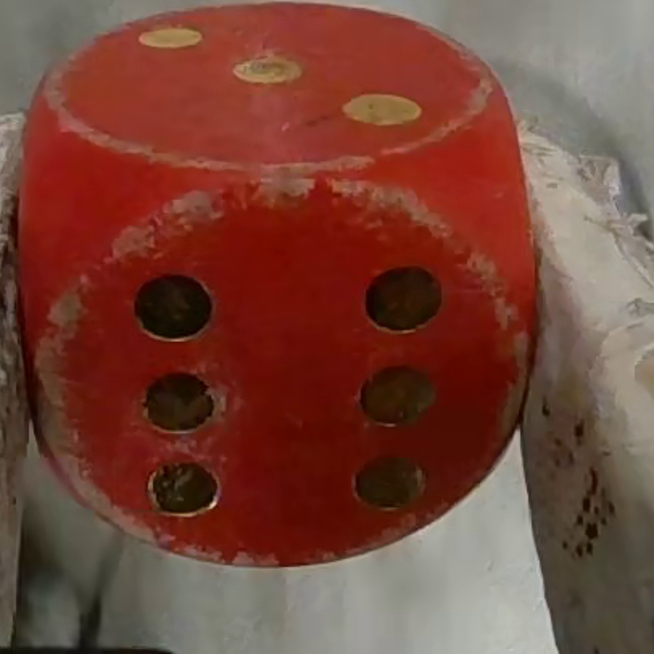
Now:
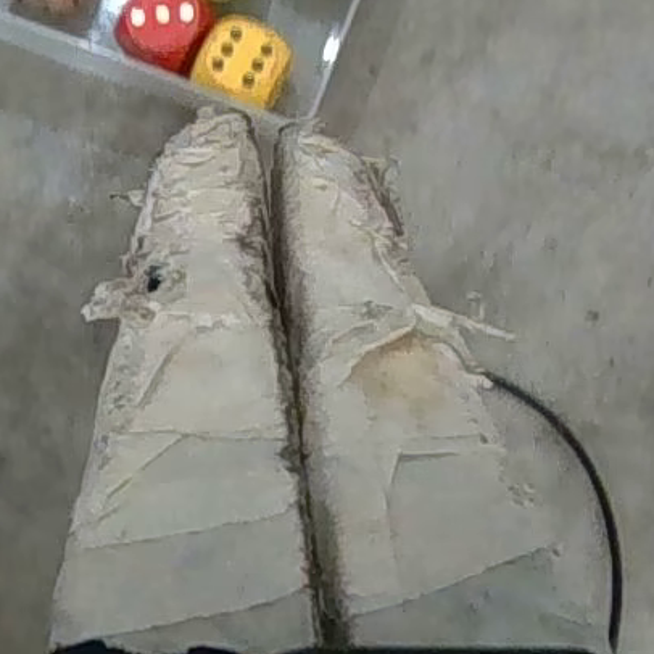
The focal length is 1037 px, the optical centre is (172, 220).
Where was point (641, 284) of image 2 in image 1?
out of view
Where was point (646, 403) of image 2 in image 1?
out of view
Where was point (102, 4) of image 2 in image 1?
out of view
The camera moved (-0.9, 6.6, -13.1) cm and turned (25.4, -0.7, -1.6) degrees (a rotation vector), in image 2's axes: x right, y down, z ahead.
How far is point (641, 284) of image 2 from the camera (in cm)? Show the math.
In image 1: out of view, so can't triangulate
Estimated depth ≈ 63.0 cm
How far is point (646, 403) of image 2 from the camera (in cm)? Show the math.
In image 1: out of view, so can't triangulate
Estimated depth ≈ 61.7 cm
